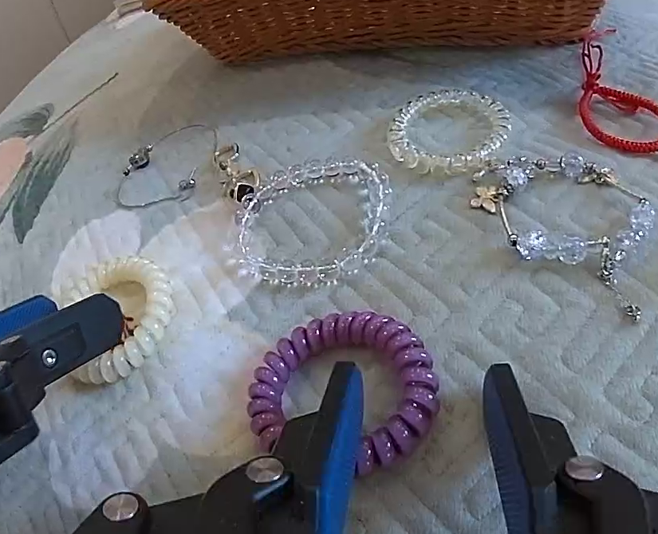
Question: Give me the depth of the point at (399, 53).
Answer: About 25.3 centimeters.

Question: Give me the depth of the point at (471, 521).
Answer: About 10.3 centimeters.

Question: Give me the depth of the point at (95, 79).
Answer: About 38.2 centimeters.

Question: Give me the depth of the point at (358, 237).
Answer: About 17.2 centimeters.

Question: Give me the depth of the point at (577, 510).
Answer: About 6.5 centimeters.

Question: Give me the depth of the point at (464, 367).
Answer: About 12.9 centimeters.

